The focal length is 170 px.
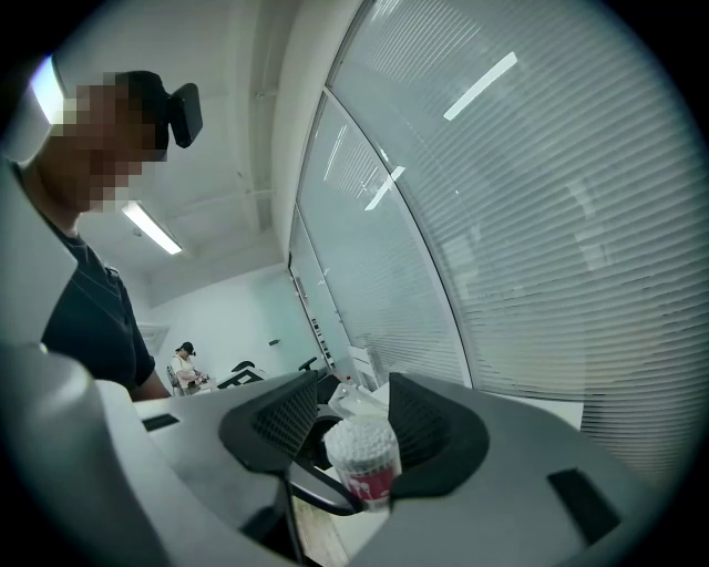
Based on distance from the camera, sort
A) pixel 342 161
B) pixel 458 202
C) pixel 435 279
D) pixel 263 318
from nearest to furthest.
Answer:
pixel 458 202
pixel 435 279
pixel 342 161
pixel 263 318

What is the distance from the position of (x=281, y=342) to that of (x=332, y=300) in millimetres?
1897

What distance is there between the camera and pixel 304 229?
1449mm

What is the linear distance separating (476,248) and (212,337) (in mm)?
3457

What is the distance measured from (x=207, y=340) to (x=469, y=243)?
11.494 feet

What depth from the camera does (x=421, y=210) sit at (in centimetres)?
46.9

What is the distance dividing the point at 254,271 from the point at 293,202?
5.907 feet

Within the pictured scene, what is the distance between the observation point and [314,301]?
1.92m

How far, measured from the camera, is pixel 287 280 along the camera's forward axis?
286.5cm

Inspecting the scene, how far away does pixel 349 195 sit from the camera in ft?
2.42

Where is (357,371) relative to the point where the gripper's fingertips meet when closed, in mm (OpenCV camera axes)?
(23, 690, 1250)

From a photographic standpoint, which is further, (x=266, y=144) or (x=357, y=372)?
(x=266, y=144)

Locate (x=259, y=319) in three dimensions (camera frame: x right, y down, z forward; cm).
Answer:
(-162.1, 57.5, 259.3)

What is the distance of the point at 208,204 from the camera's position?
179.5cm

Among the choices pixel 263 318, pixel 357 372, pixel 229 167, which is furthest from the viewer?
pixel 263 318

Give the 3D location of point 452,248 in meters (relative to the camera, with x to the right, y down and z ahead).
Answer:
(0.273, -0.104, 0.428)

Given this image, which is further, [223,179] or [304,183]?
[223,179]

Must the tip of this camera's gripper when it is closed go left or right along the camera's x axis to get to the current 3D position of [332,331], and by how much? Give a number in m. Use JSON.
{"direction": "left", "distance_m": 0.217}

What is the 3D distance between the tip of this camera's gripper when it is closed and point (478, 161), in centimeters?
48.4

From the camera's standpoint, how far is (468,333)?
45.5 cm

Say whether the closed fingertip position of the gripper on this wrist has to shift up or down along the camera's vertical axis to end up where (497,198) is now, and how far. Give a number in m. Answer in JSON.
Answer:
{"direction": "up", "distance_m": 0.249}

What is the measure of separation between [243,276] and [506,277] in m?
3.26

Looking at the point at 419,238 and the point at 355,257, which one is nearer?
the point at 419,238

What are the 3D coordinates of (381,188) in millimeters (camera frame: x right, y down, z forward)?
(96, -357, 564)

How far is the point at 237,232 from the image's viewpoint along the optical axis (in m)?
2.69

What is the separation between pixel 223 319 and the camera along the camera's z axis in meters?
2.38

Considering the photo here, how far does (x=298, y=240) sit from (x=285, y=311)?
4.969 ft
